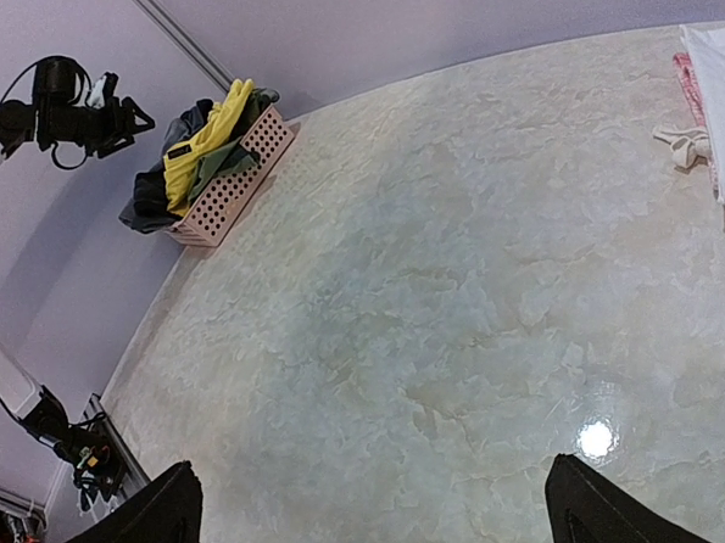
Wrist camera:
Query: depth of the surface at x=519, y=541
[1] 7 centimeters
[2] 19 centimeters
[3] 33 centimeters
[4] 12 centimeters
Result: 2
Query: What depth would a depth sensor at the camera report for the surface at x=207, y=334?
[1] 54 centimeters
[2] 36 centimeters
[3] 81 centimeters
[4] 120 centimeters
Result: 1
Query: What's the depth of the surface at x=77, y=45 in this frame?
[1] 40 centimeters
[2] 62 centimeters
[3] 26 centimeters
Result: 2
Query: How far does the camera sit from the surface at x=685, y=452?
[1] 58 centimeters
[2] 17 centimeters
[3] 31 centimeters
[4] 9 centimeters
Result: 2
